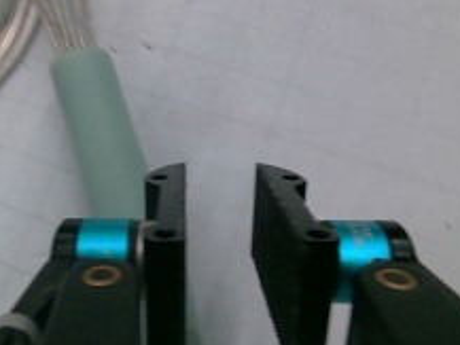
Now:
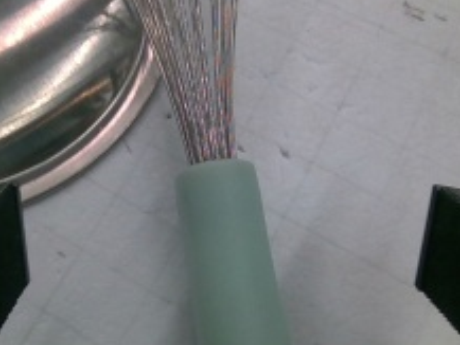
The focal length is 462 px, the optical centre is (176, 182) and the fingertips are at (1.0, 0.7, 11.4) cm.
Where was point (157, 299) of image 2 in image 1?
[62, 171]
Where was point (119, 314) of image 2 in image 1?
[35, 187]
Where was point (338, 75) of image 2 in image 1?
out of view
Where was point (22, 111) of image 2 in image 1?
out of view
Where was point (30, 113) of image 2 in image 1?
out of view
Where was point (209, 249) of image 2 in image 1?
[77, 115]
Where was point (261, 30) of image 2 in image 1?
out of view
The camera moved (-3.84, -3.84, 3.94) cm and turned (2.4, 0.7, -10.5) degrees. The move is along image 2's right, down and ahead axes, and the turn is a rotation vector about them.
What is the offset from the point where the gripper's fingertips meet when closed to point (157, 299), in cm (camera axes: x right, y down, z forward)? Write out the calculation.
Same point in image 1: (62, 171)
Lens distortion: small
Without the rotation = (62, 171) rotated by (-2.4, -0.7, 10.5) degrees = (58, 169)
Shift in y = 169 - 299 = -130 px
Pixels from centre = 169 - 182 = -13 px
Depth = (focal length · move down - pixels from centre · move ahead) / shift = (462 · (-3.84) - (-13) · 3.94) / (-130) = (-1774.08 - (-51.22)) / (-130) = -1722.86 / (-130) = 13.3 cm
Right of the camera = (x - centre x) · depth / focal length = (157 - 176) · 13.3 / 462 = -0.5 cm
Down from the camera = (y - centre y) · depth / focal length = (299 - 182) · 13.3 / 462 = 3.4 cm
From the fingertips = (right, down, depth) - fingertips = (-0.5, 3.4, 13.3) - (1.0, 0.7, 11.4) = (-1.5, 2.7, 1.9) cm
Is that point where the fingertips would close? no
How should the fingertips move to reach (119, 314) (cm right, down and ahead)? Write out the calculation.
Same point in image 1: (35, 187)
Lens distortion: small
Without the rotation = (35, 187) rotated by (-2.4, -0.7, 10.5) degrees = (28, 180)
Shift in y = 180 - 314 = -134 px
Pixels from centre = 180 - 182 = -2 px
Depth = (focal length · move down - pixels from centre · move ahead) / shift = (462 · (-3.84) - (-2) · 3.94) / (-134) = (-1774.08 - (-7.88)) / (-134) = -1766.2 / (-134) = 13.2 cm
Right of the camera = (x - centre x) · depth / focal length = (119 - 176) · 13.2 / 462 = -1.6 cm
Down from the camera = (y - centre y) · depth / focal length = (314 - 182) · 13.2 / 462 = 3.8 cm
From the fingertips = (right, down, depth) - fingertips = (-1.6, 3.8, 13.2) - (1.0, 0.7, 11.4) = (-2.6, 3.1, 1.8) cm
Is that point where the fingertips would close? no
